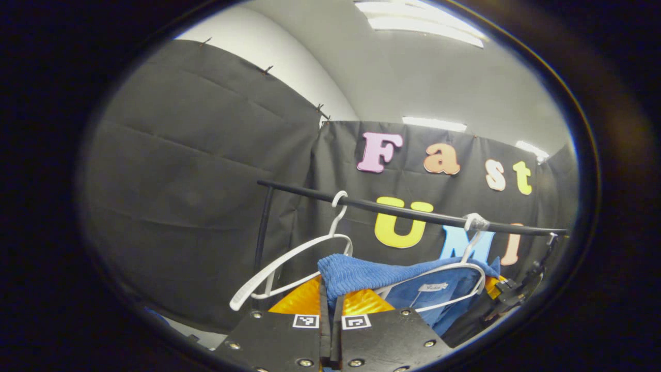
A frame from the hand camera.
Input: When you look at this picture and think about how far things are from the camera, which would you say is nearer, point (358, 137) or the black rail seen at (403, 211)?
Output: the black rail seen at (403, 211)
Input: Point (455, 208) vs point (360, 274): how much deeper into the scene is the first in inches?
Output: about 27.2 inches
Input: What's the length of the vector from point (441, 200) to point (380, 124) in inches?
Output: about 31.0 inches
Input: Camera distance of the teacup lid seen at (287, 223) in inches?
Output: I can't find the teacup lid in this picture.
